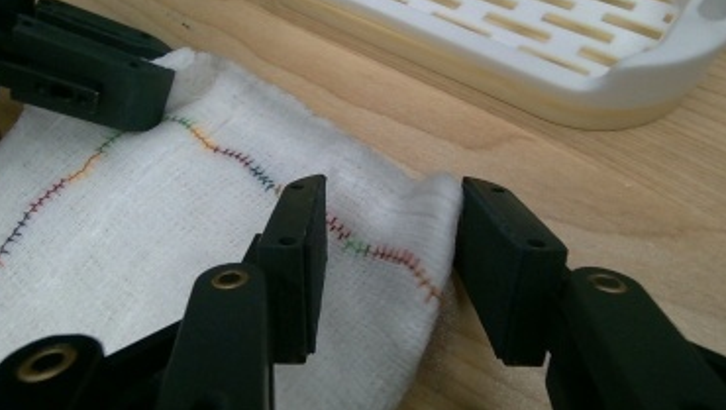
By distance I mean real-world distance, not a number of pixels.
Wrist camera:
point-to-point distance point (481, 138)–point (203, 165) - 0.08 m
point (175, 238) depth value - 0.10 m
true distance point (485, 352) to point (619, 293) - 0.04 m
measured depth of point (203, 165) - 0.12 m
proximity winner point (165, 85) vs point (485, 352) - Point (485, 352)
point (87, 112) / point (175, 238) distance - 0.06 m
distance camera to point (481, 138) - 0.13 m
